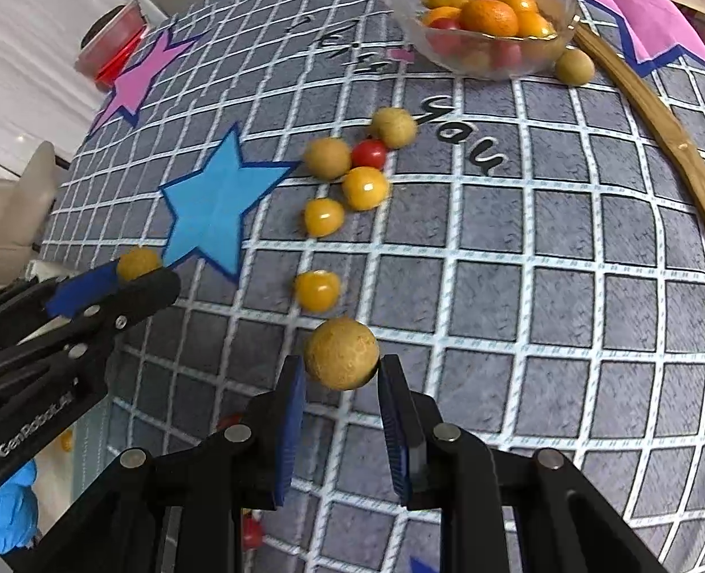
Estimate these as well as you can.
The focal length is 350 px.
Say whether the spot at (x=240, y=463) is located less than 1 in from the camera that shot this. True or false?
Answer: False
Find the distance between the spot at (x=240, y=463) and the spot at (x=405, y=78). (in inches) Digits only.
Answer: 9.2
Calculate the distance from the spot at (x=199, y=275) to the spot at (x=420, y=74). (in inches) Digits only.
Answer: 8.0
